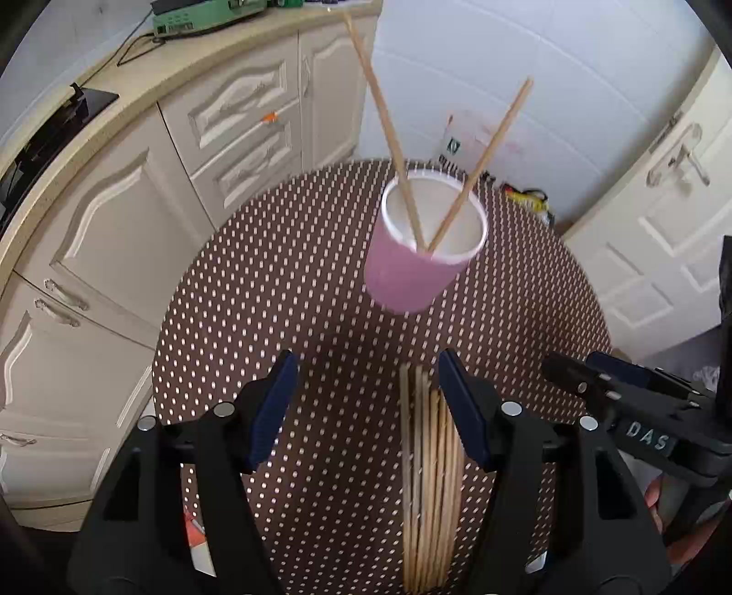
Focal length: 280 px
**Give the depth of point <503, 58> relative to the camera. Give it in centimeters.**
58.8 cm

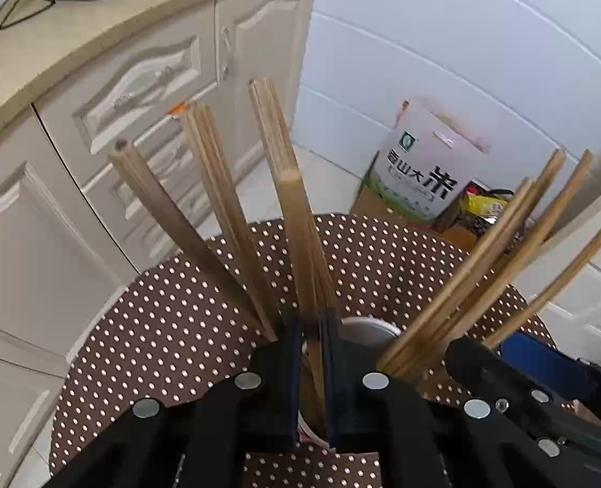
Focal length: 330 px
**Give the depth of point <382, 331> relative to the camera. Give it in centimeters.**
18.0 cm

